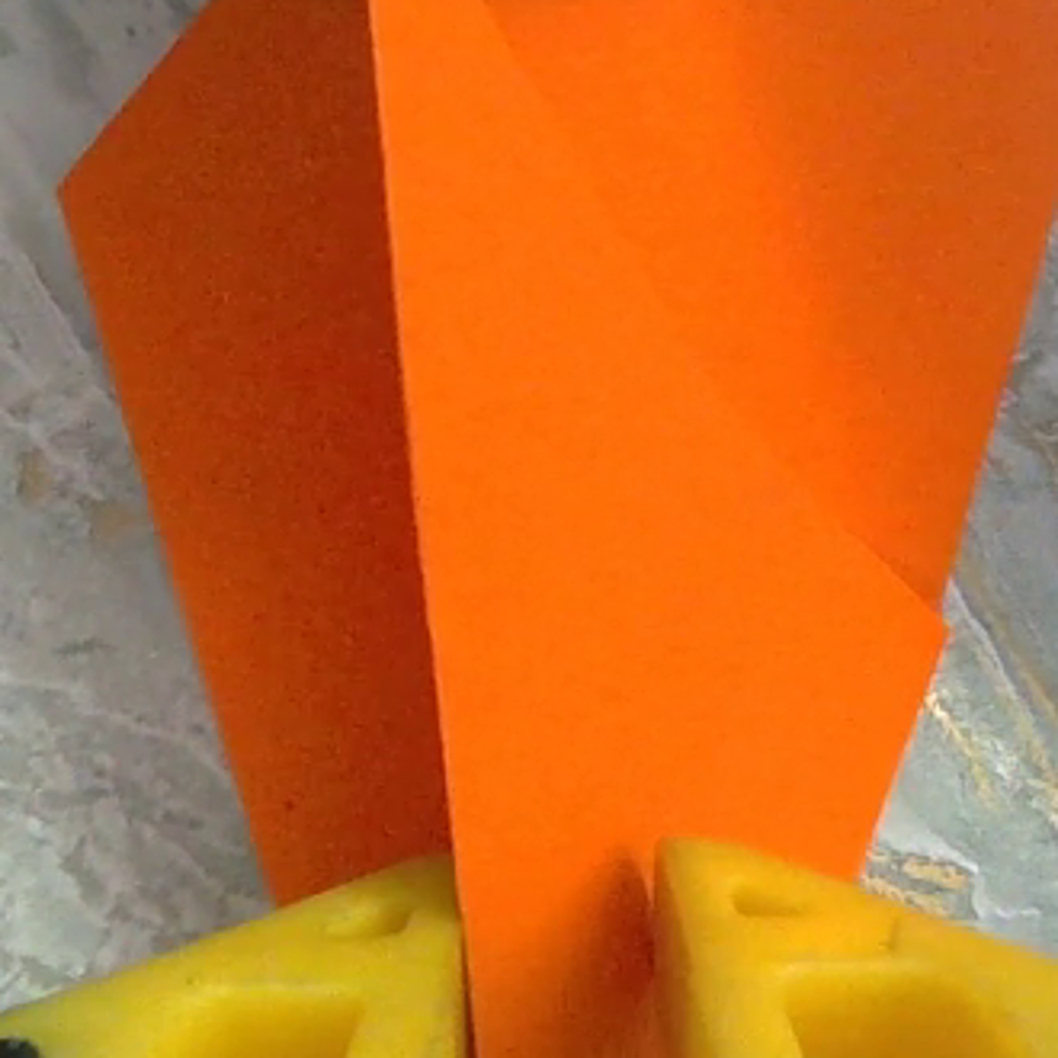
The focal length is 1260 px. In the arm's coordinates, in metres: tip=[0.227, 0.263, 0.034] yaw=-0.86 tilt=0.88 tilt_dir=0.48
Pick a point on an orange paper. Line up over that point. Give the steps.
Orange paper: pixel (562, 514)
Spot straight below the gripper: (576, 908)
Gap right in the picture: about -0.004 m
Gap up in the picture: about 0.026 m
Picture right, in the arm's axes = (cos(yaw), sin(yaw)) = (cos(-0.86), sin(-0.86)) = (0.652, -0.758)
Picture up, in the arm's axes = (-sin(yaw), cos(yaw)) = (0.758, 0.652)
Move = gap right * picture right + gap up * picture up = -0.004 * (0.652, -0.758) + 0.026 * (0.758, 0.652) = (0.017, 0.020) m
New position = tip + move = (0.227, 0.263) + (0.017, 0.020) = (0.244, 0.283) m
Length of the move = sqrt(0.017^2 + 0.020^2) = 0.026 m
Lined up before moving (within 0.02 m)? 0.026 >= 0.02, so no
